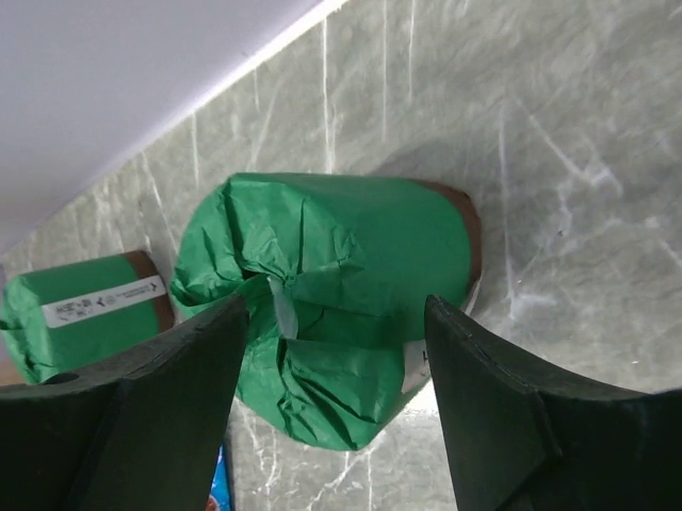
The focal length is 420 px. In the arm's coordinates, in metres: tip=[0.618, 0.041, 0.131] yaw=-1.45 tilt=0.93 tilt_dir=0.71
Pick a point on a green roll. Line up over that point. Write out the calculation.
Green roll: at (335, 260)
Spot straight below the gripper: (334, 305)
Gap right in the image ≈ 0.002 m
Gap up in the image ≈ 0.017 m
Image right, in the arm's axes = (cos(yaw), sin(yaw)) = (cos(-1.45), sin(-1.45)) = (0.121, -0.993)
Image up, in the arm's axes = (-sin(yaw), cos(yaw)) = (0.993, 0.121)
Move = gap right × image right + gap up × image up = 0.002 × (0.121, -0.993) + 0.017 × (0.993, 0.121) = (0.017, 0.000) m
New position = tip + move = (0.618, 0.041) + (0.017, 0.000) = (0.635, 0.041) m
Length of the move = √(0.017² + 0.000²) = 0.017 m
Lined up to begin with (within 0.02 m)? 0.017 < 0.02, so yes
